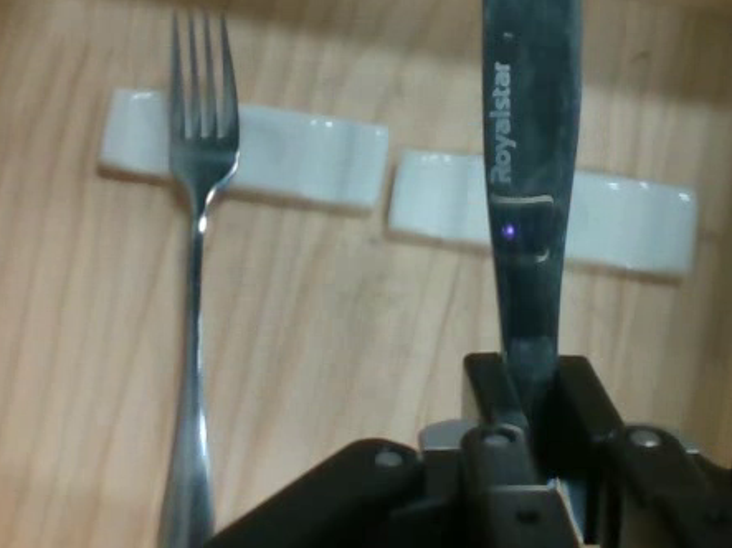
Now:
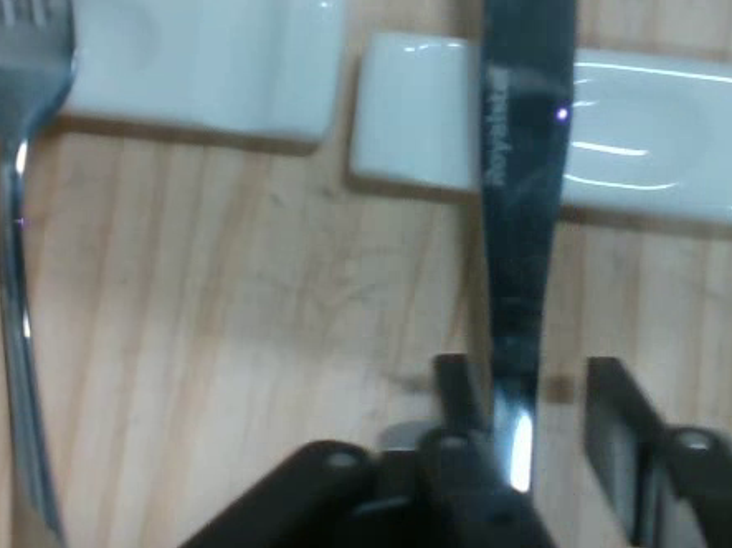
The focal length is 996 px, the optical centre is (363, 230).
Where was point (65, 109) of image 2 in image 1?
[229, 185]
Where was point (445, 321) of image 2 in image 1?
[439, 323]
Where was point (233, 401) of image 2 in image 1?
[311, 362]
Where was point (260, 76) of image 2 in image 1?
[339, 172]
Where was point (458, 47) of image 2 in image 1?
[452, 159]
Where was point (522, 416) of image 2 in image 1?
hidden
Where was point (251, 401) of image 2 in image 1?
[322, 363]
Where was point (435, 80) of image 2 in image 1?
[438, 177]
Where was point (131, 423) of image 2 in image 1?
[249, 373]
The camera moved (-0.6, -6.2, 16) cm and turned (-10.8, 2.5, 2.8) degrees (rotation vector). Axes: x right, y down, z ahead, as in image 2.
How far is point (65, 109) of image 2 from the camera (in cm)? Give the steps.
Same point in image 1: (229, 185)
Lens distortion: small
Without the rotation = (229, 185) rotated by (10.8, -2.5, -2.8) degrees = (173, 0)
Shift in y = 0 − 109 = -109 px
Pixels from centre = 0 − 230 = -230 px
Depth = (focal length × move down − pixels from centre × move ahead) / shift = (996 × (-6.2) − (-230) × 16) / (-109) = (-6175.2 − (-3680)) / (-109) = -2495.2 / (-109) = 22.9 cm
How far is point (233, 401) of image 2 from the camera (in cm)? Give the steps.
Same point in image 1: (311, 362)
Lens distortion: small
Without the rotation = (311, 362) rotated by (10.8, -2.5, -2.8) degrees = (270, 177)
Shift in y = 177 − 401 = -224 px
Pixels from centre = 177 − 230 = -53 px
Depth = (focal length × move down − pixels from centre × move ahead) / shift = (996 × (-6.2) − (-53) × 16) / (-224) = (-6175.2 − (-848)) / (-224) = -5327.2 / (-224) = 23.8 cm
